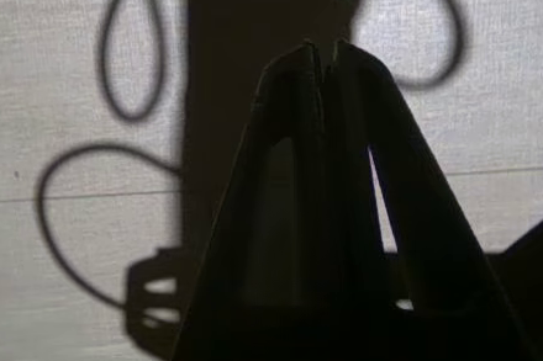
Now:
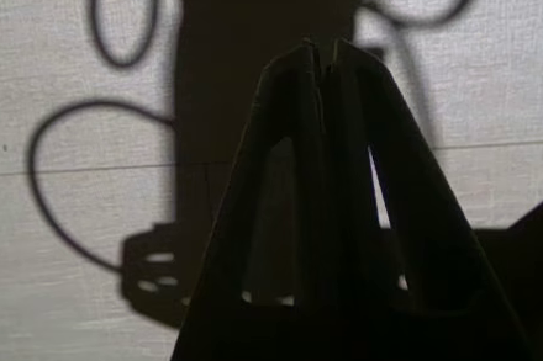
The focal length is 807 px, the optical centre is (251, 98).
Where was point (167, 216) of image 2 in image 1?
[171, 240]
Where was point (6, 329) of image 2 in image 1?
[12, 355]
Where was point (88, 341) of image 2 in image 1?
out of view
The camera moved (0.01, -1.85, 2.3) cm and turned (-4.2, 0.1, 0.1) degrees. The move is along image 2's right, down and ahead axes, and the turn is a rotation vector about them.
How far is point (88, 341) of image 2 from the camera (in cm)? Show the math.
Same point in image 1: out of view, so can't triangulate
Depth by eye ≈ 53.9 cm
